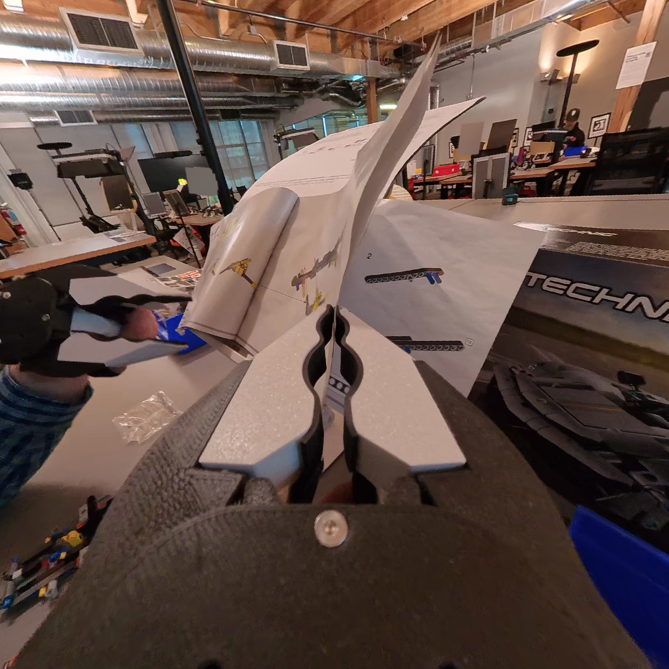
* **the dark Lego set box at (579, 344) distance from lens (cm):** 23.9
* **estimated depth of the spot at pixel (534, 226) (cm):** 28.7
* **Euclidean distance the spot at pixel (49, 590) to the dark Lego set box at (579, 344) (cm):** 57.3
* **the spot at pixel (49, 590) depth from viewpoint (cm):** 29.5
